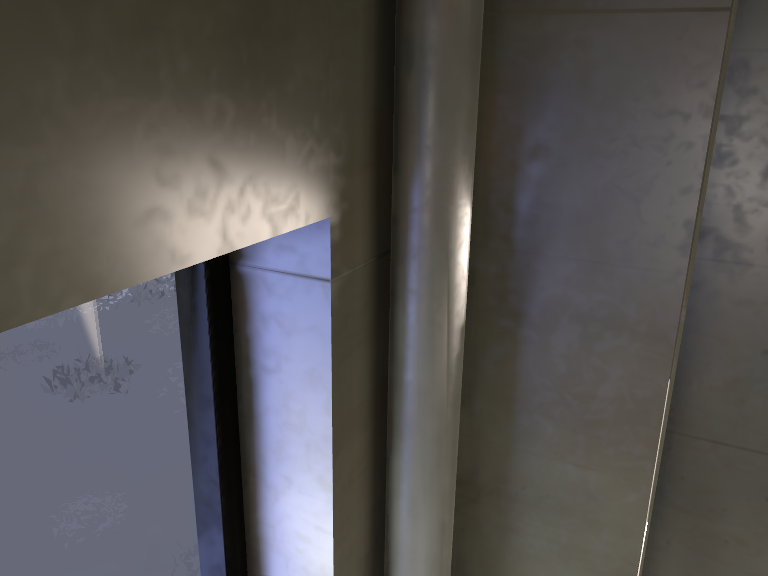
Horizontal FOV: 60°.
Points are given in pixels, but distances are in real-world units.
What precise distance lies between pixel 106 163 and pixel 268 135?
0.19 meters

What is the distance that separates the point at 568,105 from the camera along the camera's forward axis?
2.697 feet

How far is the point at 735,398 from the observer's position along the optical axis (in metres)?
1.05

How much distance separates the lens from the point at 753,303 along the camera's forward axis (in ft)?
3.29

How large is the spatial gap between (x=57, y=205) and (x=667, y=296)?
2.271ft

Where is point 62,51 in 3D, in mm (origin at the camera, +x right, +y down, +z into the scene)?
(-201, -148, 419)

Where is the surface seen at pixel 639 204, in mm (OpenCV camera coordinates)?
(312, -102, 816)

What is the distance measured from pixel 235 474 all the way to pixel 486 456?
37.3cm

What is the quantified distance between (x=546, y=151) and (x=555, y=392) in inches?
13.07

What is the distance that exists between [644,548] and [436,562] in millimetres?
368

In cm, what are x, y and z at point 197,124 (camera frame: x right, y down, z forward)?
(-14.9, -13.1, 53.4)

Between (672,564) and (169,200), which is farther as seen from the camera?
(672,564)

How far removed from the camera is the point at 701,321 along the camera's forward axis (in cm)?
104.2

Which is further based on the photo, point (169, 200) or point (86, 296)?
point (169, 200)

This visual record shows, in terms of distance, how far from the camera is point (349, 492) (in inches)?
35.31

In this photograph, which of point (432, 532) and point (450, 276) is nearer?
point (450, 276)

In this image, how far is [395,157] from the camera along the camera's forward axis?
0.80 m

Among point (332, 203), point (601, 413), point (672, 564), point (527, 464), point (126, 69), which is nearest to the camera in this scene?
point (126, 69)

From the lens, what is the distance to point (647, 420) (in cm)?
88.5

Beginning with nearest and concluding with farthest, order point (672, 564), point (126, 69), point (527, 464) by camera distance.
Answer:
point (126, 69), point (527, 464), point (672, 564)

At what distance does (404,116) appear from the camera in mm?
768

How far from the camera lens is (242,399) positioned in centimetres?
88.1

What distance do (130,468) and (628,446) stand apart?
27.734ft
